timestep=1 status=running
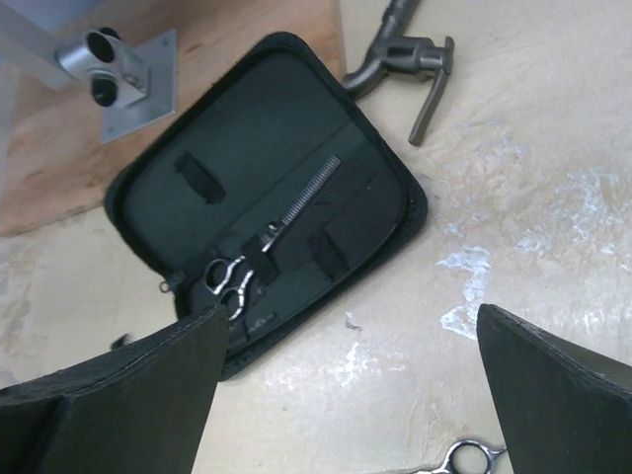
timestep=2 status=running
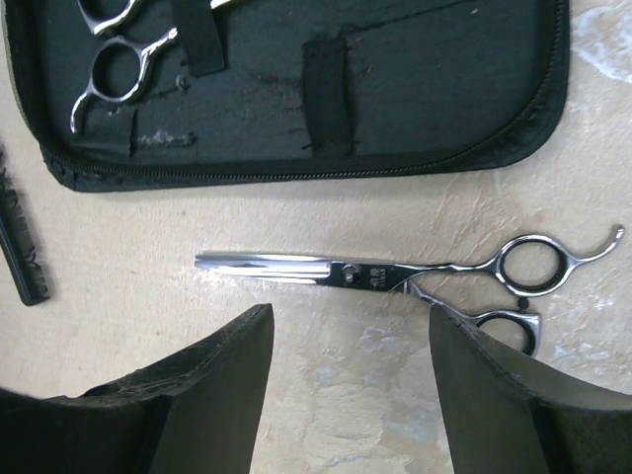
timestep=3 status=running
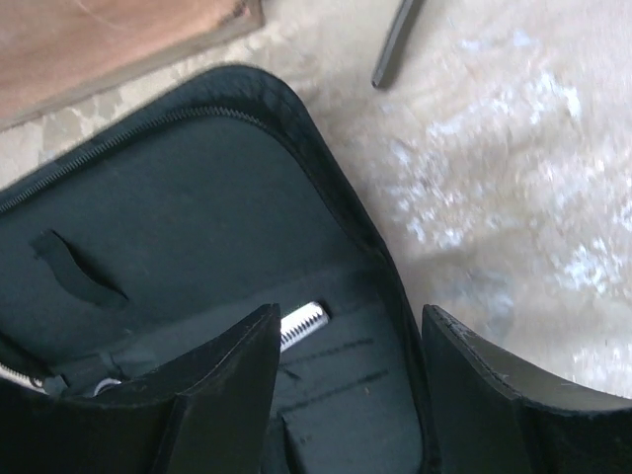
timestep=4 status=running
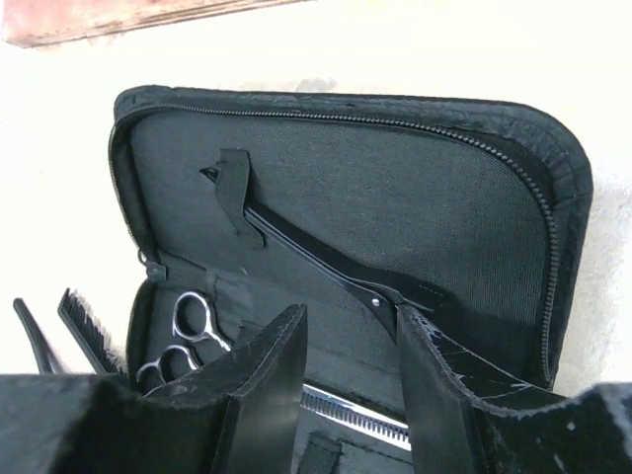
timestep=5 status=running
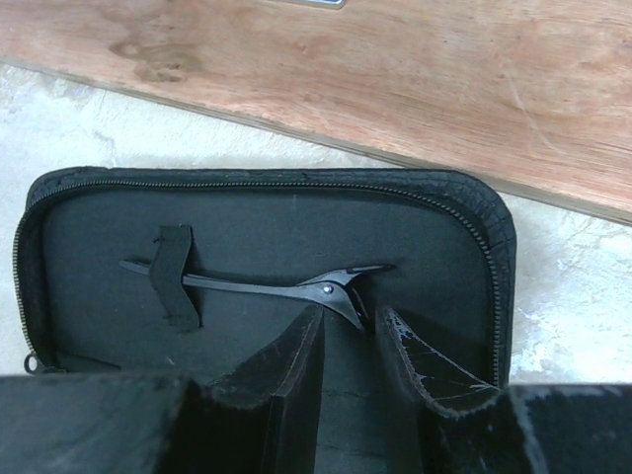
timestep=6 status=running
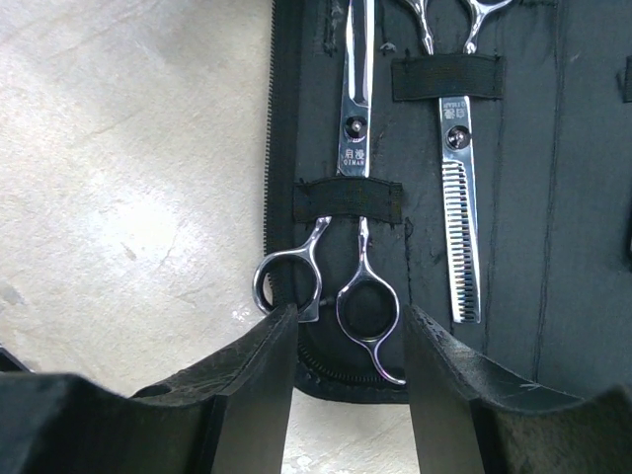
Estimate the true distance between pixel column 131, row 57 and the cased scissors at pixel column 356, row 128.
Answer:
3.6 inches
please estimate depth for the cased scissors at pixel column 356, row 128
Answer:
6.2 inches
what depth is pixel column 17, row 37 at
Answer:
6.8 inches
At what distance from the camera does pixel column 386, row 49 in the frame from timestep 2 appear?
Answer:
5.8 inches
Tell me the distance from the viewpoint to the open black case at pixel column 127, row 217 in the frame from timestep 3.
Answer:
7.1 inches
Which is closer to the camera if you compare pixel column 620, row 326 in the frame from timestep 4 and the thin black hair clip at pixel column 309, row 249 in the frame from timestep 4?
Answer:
pixel column 620, row 326 in the frame from timestep 4
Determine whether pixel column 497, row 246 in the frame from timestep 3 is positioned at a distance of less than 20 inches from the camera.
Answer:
yes
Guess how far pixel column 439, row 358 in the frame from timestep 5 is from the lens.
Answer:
3.6 inches
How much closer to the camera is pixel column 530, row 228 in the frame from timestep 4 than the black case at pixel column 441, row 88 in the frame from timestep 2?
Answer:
0.8 inches
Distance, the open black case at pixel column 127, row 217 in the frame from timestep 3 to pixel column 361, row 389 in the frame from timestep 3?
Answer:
4.7 inches
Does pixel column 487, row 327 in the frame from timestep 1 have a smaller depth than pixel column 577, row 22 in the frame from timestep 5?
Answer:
yes
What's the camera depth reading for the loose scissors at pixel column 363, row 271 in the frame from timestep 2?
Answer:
6.8 inches
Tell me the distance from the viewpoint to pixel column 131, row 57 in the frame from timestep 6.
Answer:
6.8 inches
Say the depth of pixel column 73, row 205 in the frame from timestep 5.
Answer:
7.9 inches
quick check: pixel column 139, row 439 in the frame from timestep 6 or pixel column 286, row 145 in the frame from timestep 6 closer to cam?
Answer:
pixel column 139, row 439 in the frame from timestep 6
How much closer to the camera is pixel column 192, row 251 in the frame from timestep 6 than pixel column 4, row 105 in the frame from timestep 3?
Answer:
2.4 inches
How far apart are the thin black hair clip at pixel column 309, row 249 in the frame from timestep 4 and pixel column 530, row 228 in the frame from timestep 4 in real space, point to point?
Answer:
3.2 inches
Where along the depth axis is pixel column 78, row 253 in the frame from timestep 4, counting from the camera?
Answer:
12.1 inches
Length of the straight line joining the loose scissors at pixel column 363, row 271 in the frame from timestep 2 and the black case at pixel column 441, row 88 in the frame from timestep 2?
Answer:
2.9 inches
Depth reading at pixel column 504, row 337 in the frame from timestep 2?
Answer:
6.4 inches
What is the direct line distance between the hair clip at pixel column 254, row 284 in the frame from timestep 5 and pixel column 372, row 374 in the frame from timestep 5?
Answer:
2.3 inches
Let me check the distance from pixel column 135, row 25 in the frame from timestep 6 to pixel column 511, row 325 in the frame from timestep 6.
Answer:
7.2 inches
